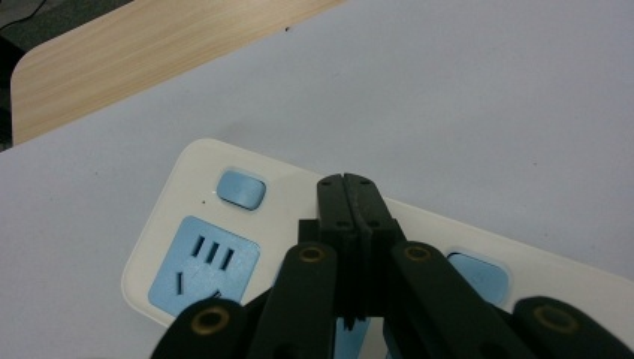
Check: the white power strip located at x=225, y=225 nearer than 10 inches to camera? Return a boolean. true
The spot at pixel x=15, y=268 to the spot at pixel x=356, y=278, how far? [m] approx. 0.182 metres
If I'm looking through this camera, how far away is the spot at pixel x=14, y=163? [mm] approx. 181 millimetres
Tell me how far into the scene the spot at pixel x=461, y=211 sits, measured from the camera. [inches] approx. 5.3 inches
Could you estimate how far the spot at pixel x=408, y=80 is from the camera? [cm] approx. 15.5 centimetres
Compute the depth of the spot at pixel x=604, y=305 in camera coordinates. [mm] approx. 91 millimetres
